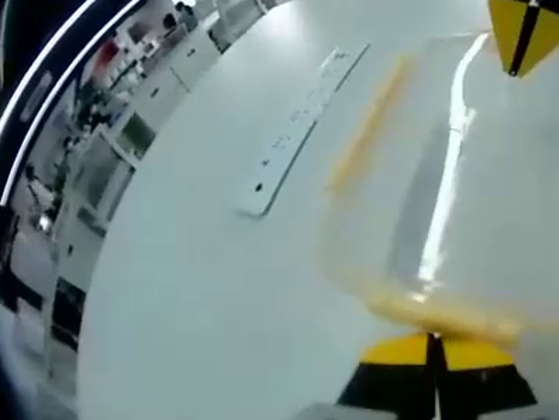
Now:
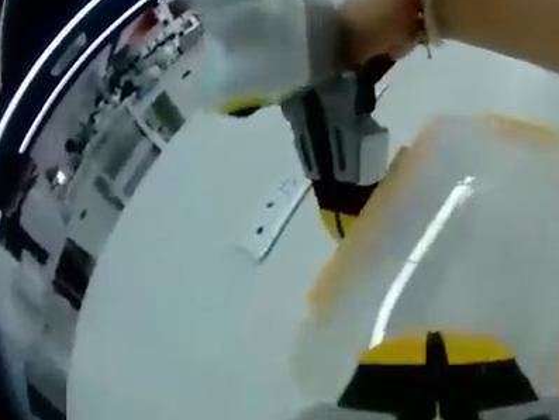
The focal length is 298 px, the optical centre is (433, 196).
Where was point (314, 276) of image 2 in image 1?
[323, 213]
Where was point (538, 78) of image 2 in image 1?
hidden
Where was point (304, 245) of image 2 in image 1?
[308, 188]
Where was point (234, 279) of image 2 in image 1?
[235, 242]
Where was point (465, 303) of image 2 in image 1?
[485, 202]
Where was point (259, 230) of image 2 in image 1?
[258, 187]
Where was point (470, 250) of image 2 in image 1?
[479, 156]
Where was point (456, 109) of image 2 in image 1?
[440, 51]
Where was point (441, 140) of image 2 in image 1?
[430, 76]
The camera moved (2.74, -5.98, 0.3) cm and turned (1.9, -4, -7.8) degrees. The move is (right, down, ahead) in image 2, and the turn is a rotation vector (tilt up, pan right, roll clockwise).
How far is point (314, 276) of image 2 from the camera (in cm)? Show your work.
In image 1: (323, 213)
Lens distortion: too large to triangulate
Depth ~ 24.1 cm
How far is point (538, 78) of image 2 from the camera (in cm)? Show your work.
In image 1: hidden, so can't triangulate
Depth ~ 34.4 cm
